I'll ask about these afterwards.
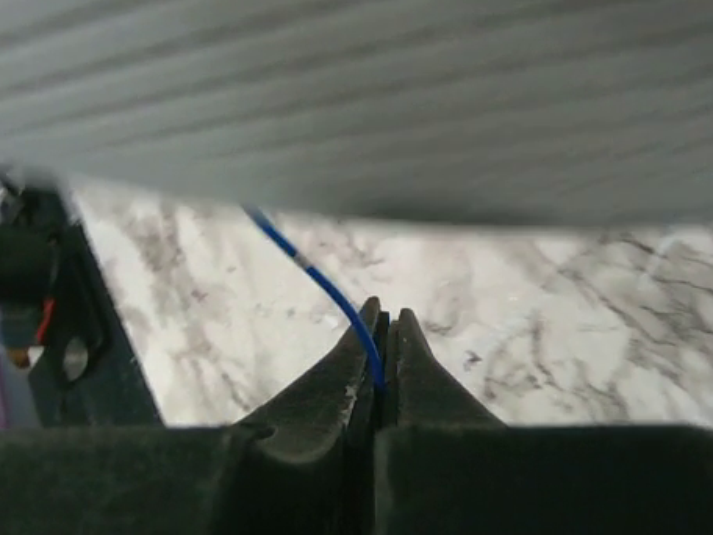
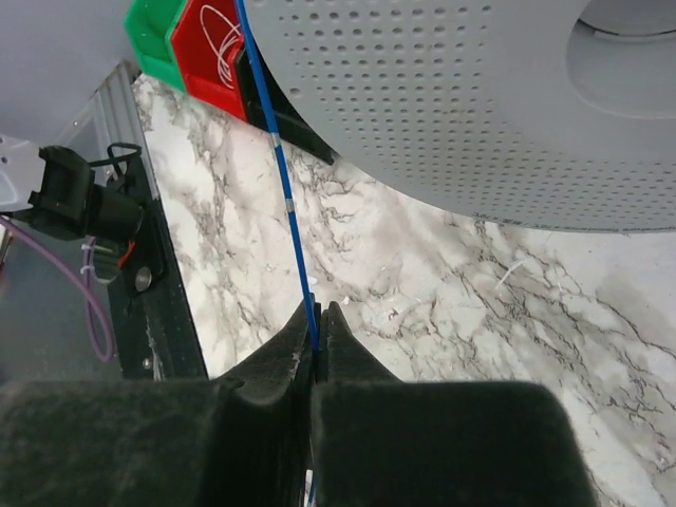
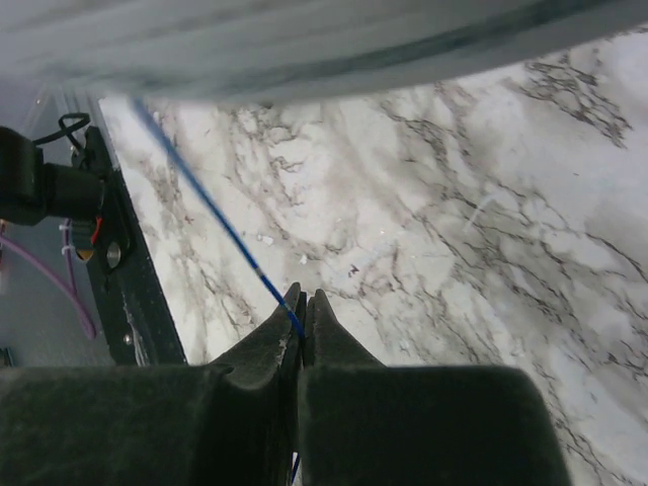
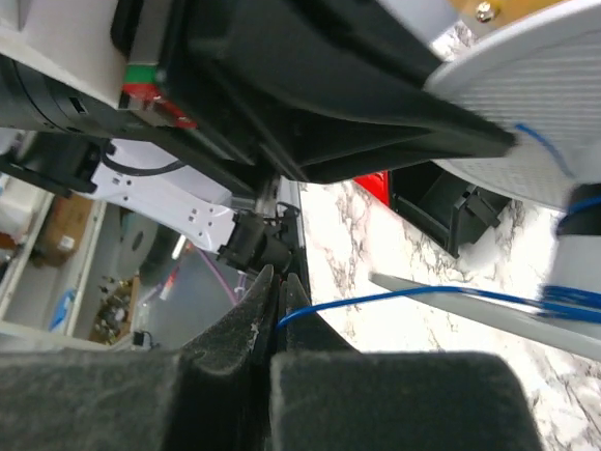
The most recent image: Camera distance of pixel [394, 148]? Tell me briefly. 15.7 cm, roughly.
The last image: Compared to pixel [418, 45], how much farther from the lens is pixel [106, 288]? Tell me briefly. 228.3 cm, approximately.
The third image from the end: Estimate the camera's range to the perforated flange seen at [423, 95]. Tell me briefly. Its depth is about 11.2 cm.
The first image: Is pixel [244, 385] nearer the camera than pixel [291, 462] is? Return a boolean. false
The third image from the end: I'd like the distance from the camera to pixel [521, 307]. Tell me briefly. 29.0 cm.
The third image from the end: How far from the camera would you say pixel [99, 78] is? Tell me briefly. Depth: 66.3 cm.
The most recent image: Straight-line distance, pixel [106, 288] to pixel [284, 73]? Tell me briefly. They're about 261.9 cm apart.
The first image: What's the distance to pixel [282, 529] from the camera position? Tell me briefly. Around 5.1 cm.
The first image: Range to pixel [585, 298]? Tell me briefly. Roughly 25.1 cm.
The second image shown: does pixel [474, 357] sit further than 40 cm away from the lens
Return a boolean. false
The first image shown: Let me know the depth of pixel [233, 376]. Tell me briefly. It's 38.2 cm away.
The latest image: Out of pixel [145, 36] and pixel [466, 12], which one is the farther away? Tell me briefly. That would be pixel [466, 12].
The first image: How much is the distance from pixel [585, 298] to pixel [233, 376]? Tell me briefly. Close to 22.1 cm.
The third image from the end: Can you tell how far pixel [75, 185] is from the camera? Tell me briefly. About 43.6 cm from the camera.
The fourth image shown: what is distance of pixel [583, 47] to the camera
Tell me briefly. Roughly 9.6 cm.
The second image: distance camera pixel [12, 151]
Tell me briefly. 37.4 cm, roughly.
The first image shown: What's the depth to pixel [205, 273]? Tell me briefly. 40.6 cm or so.
